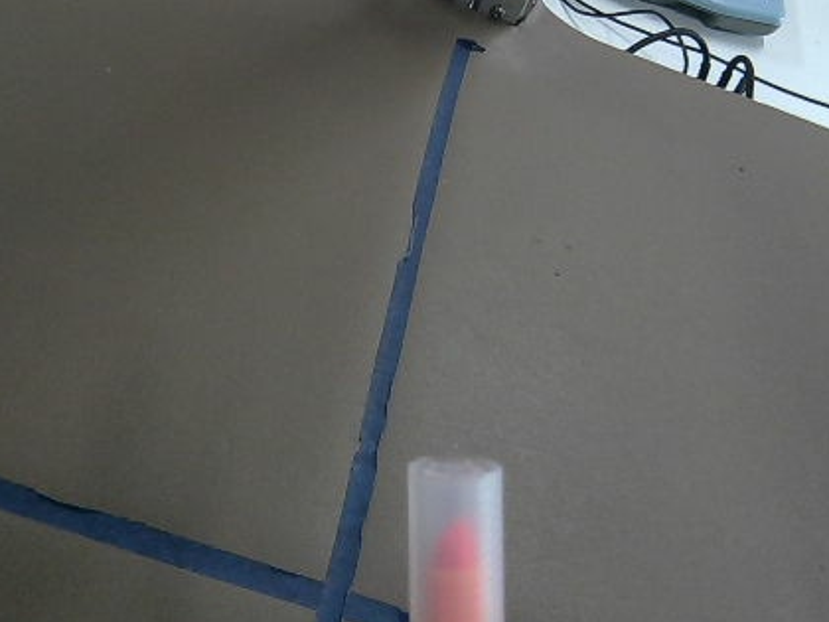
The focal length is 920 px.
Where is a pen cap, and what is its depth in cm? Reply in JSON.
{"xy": [454, 492], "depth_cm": 15.3}
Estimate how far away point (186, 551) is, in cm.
31.5
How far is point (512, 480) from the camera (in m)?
0.373
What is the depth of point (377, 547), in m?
0.337
